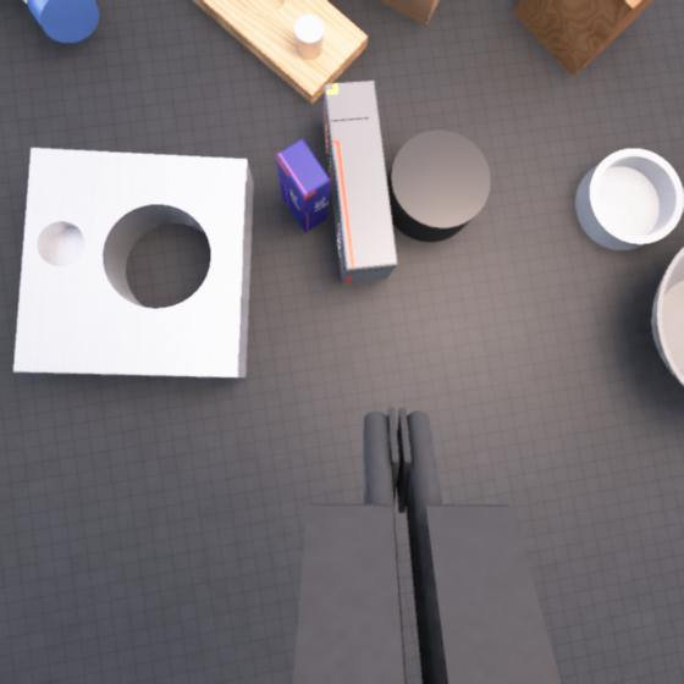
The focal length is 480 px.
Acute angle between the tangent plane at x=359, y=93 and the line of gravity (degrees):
90
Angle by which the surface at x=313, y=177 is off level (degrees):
0
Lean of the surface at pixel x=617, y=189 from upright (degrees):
90
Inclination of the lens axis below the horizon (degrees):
84
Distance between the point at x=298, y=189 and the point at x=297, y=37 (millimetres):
101
